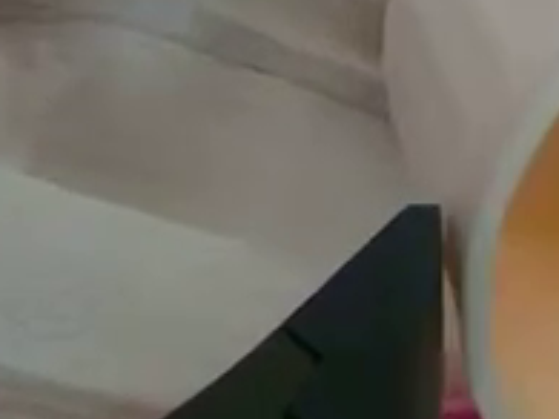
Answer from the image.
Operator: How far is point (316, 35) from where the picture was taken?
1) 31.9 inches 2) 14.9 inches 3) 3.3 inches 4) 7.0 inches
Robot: 4
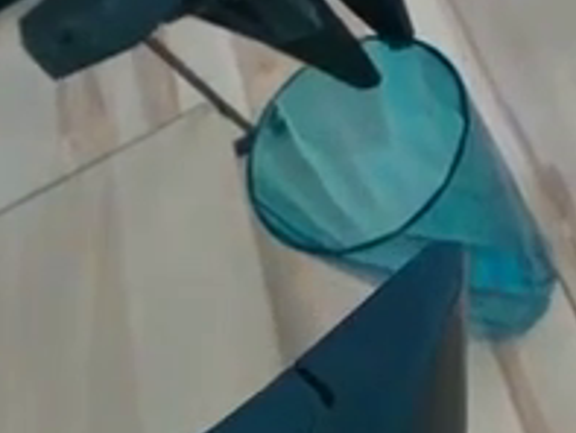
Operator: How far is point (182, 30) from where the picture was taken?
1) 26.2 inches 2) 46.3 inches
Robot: 1
